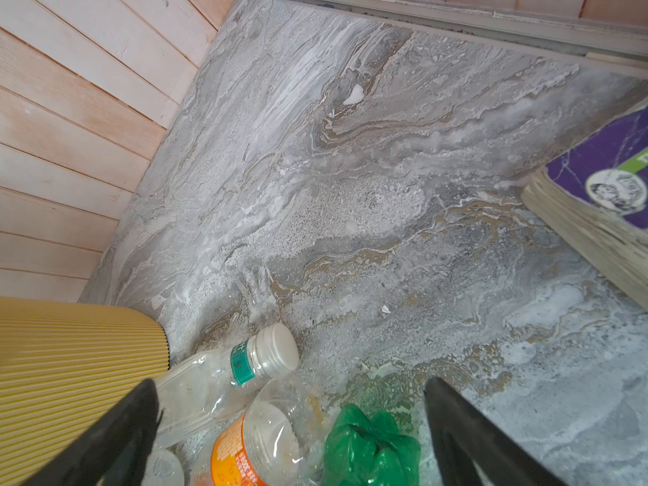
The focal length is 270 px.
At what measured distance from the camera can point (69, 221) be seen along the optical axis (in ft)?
1.491

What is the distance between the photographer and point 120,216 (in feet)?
1.678

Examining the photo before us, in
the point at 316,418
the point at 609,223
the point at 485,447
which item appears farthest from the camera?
the point at 316,418

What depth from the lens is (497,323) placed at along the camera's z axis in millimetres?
190

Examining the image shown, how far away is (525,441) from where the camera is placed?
0.570 ft

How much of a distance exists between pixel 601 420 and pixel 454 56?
0.246 m

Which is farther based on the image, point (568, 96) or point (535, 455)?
point (568, 96)

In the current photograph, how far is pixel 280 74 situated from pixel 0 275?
1.925 feet

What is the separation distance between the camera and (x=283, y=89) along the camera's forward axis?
331 millimetres

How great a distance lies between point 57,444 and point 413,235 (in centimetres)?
36.7

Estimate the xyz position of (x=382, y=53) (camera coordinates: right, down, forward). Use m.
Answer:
(0.055, -0.174, 0.272)

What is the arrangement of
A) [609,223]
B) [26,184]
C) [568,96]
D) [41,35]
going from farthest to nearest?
1. [26,184]
2. [41,35]
3. [568,96]
4. [609,223]

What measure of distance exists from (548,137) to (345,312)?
183 mm

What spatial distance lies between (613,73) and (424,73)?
11.6 cm

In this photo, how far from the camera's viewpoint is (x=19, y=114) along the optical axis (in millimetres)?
341

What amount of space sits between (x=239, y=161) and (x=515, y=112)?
283 millimetres

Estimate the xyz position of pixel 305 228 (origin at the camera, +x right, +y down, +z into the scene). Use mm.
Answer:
(-20, -14, 276)

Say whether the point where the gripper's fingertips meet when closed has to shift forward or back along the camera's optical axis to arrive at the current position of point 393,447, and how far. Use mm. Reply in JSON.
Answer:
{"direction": "forward", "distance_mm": 80}

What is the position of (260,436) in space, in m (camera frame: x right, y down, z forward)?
(-0.048, 0.132, 0.196)

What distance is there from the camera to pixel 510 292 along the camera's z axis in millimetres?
190

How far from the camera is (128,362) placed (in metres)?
0.292

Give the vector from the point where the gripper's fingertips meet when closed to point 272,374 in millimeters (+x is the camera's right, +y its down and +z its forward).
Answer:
(-34, 52, 129)

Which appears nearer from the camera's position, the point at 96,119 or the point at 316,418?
the point at 316,418

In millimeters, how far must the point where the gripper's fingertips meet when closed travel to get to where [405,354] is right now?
139

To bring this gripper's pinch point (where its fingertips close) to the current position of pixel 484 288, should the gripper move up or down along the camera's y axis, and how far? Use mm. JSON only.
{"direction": "up", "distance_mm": 21}

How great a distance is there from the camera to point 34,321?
244 mm

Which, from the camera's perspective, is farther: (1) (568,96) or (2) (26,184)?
(2) (26,184)
